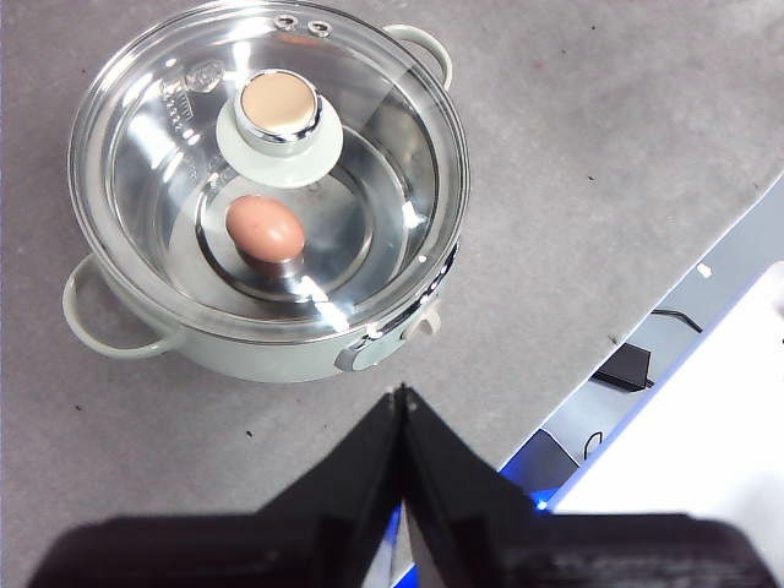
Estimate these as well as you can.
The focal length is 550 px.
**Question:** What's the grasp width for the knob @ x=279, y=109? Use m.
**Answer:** 0.063 meters

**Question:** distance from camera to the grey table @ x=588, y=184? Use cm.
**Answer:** 55.0 centimeters

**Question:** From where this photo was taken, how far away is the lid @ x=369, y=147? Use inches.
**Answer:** 18.2 inches

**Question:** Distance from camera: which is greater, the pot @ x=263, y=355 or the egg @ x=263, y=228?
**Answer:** the egg

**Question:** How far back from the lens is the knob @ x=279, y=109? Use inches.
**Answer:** 11.8 inches

